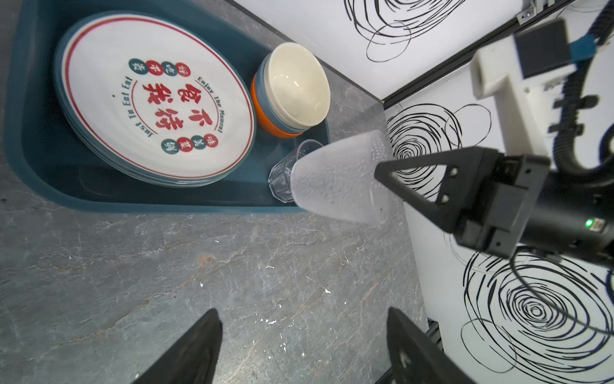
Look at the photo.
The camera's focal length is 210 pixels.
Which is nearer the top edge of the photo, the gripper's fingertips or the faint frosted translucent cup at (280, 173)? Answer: The faint frosted translucent cup at (280, 173) is closer to the top edge than the gripper's fingertips.
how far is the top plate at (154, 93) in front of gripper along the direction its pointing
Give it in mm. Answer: Approximately 222 mm.
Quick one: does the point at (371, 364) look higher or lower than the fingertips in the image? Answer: In the image, the point at (371, 364) appears lower than the fingertips.
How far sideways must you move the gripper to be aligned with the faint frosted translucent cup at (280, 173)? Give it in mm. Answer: Just about 36 mm left.
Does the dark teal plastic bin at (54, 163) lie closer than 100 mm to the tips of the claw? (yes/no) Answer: No.
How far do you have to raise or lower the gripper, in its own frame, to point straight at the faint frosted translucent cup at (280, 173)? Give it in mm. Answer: You'd move 37 mm down.
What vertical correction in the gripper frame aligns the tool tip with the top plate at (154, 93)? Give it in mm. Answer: It's 74 mm up in the gripper's frame.
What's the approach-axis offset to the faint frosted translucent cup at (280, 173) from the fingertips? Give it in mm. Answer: Roughly 261 mm ahead of the tips.
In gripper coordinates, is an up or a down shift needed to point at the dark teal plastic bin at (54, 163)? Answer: Go up.
